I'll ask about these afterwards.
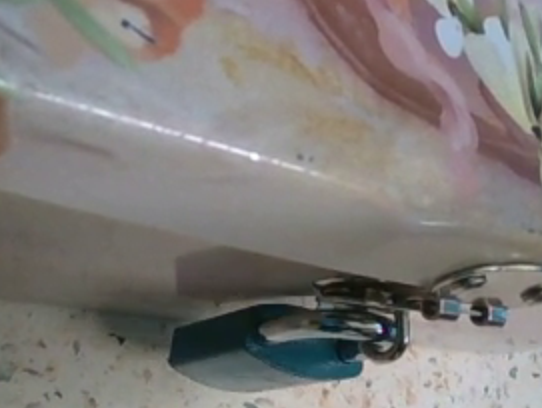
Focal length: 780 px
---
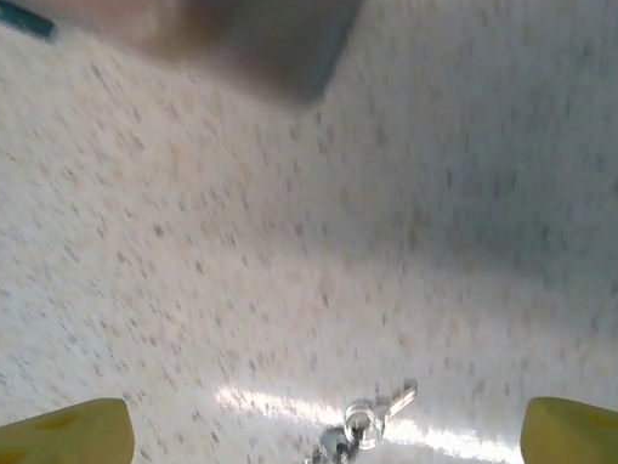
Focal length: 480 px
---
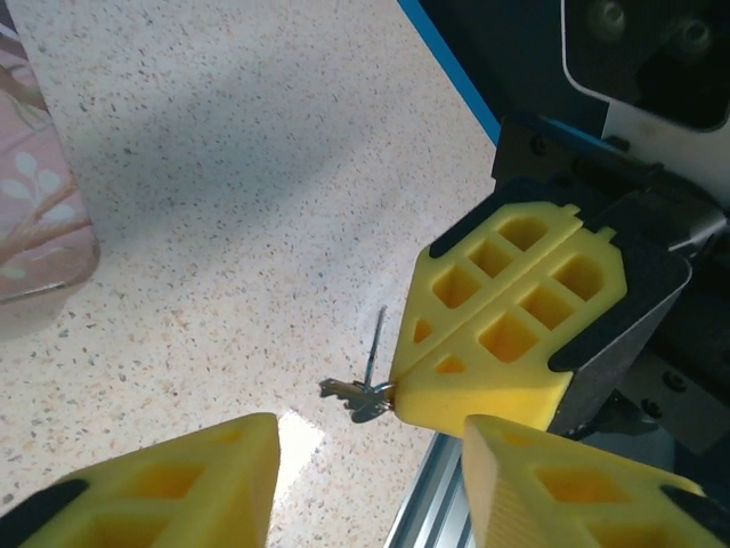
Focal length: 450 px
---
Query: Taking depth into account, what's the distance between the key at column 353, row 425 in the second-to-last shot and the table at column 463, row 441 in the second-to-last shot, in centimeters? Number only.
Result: 3.8
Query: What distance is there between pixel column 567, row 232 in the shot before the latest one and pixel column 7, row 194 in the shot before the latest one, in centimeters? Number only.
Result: 23.9
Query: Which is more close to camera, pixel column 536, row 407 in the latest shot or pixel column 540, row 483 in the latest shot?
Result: pixel column 540, row 483 in the latest shot
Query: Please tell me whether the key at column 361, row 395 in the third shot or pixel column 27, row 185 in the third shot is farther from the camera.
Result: pixel column 27, row 185 in the third shot
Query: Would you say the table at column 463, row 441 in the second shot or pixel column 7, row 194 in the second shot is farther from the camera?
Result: pixel column 7, row 194 in the second shot
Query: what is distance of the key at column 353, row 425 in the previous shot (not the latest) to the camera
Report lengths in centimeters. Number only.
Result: 16.9
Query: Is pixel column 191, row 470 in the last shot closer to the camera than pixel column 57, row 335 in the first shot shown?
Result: yes
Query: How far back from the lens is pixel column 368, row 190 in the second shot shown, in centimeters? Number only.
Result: 16.4
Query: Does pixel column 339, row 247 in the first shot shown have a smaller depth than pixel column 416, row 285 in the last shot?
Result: yes
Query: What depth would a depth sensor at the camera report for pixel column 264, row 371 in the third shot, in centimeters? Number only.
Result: 27.3
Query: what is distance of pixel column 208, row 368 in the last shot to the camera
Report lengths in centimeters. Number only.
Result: 25.2
